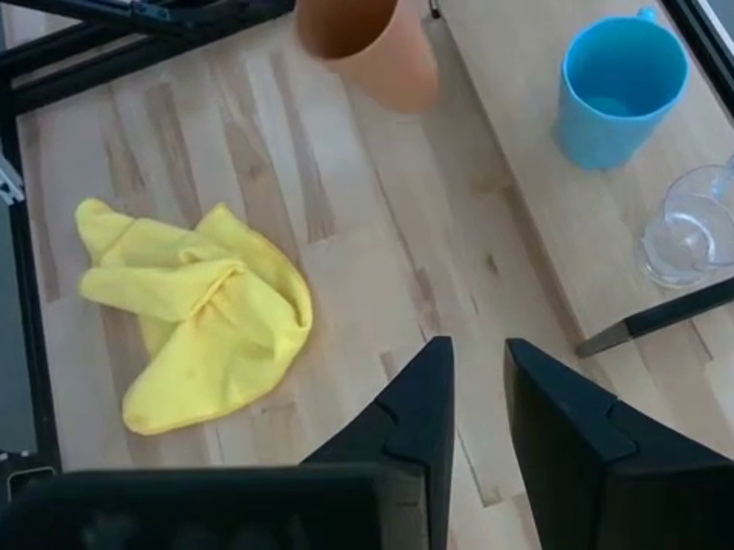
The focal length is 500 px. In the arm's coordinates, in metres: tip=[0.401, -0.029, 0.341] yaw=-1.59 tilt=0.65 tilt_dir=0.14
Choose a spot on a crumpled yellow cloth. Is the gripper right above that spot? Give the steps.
Crumpled yellow cloth: pixel (193, 312)
Spot straight below the gripper: (504, 406)
Error right in the image ≈ -0.284 m
Error up in the image ≈ 0.084 m
Image right, in the arm's axes = (cos(yaw), sin(yaw)) = (cos(-1.59), sin(-1.59)) = (-0.019, -1.000)
Image up, in the arm's axes = (-sin(yaw), cos(yaw)) = (1.000, -0.019)
Move = error right · image right + error up · image up = -0.284 · (-0.019, -1.000) + 0.084 · (1.000, -0.019) = (0.089, 0.282) m
New position = tip + move = (0.401, -0.029) + (0.089, 0.282) = (0.490, 0.253) m
Length of the move = √(0.089² + 0.282²) = 0.296 m
Lined up (within 0.02 m)? 0.296 ≥ 0.02, so no
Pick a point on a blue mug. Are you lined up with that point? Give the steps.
Blue mug: pixel (620, 89)
Spot straight below the gripper: (504, 406)
Error right in the image ≈ 0.109 m
Error up in the image ≈ 0.262 m
Image right, in the arm's axes = (cos(yaw), sin(yaw)) = (cos(-1.59), sin(-1.59)) = (-0.019, -1.000)
Image up, in the arm's axes = (-sin(yaw), cos(yaw)) = (1.000, -0.019)
Move = error right · image right + error up · image up = 0.109 · (-0.019, -1.000) + 0.262 · (1.000, -0.019) = (0.260, -0.114) m
New position = tip + move = (0.401, -0.029) + (0.260, -0.114) = (0.661, -0.143) m
Length of the move = √(0.260² + (-0.114)²) = 0.284 m
Lined up (within 0.02 m)? 0.284 ≥ 0.02, so no
